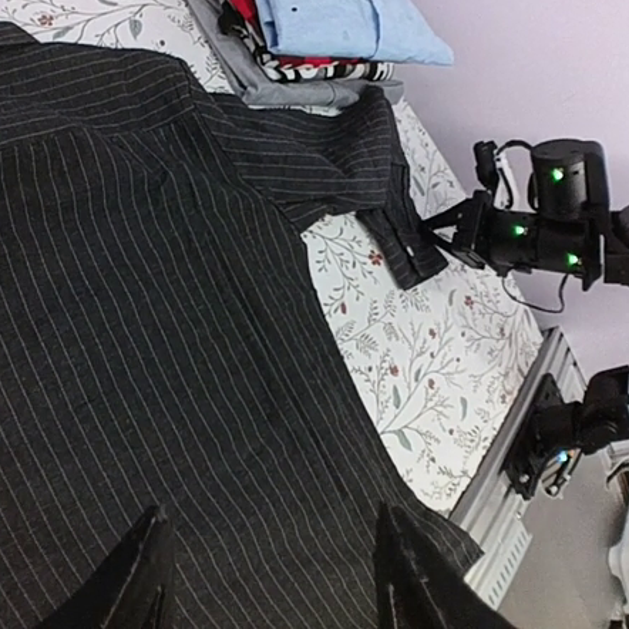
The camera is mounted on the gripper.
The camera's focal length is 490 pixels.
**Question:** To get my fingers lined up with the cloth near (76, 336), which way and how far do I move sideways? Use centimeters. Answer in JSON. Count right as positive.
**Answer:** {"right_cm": -12.7}

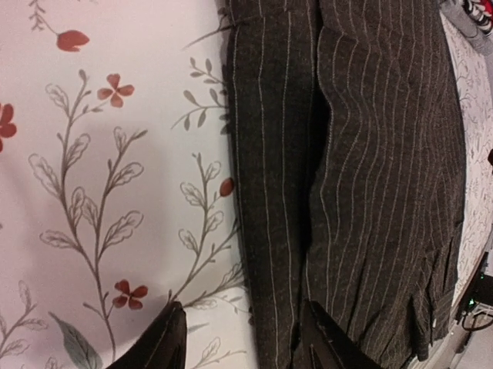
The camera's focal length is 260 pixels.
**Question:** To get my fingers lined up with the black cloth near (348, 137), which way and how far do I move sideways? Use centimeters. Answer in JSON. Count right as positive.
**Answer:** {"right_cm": 4.7}

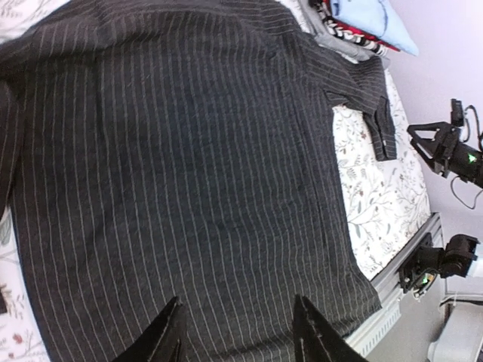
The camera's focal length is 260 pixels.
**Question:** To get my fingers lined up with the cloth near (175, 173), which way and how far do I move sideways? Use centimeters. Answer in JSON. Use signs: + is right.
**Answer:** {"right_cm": -6.8}

